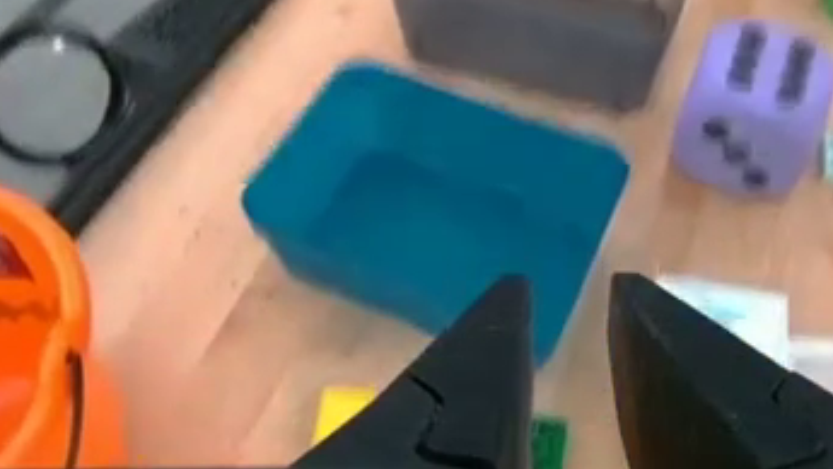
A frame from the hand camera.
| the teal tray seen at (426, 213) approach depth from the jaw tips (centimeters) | 35 |
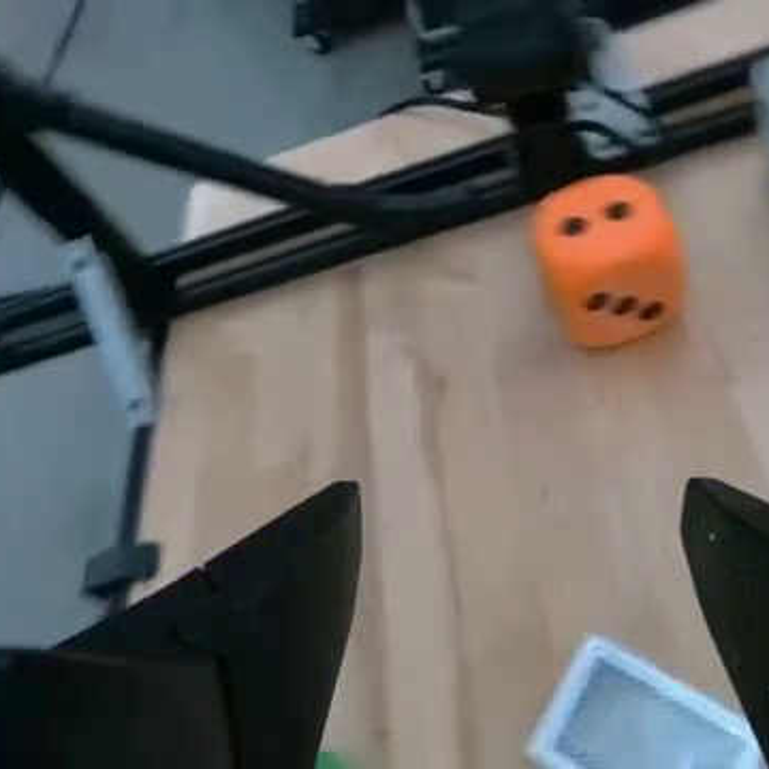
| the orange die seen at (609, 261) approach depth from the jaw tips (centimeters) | 31 |
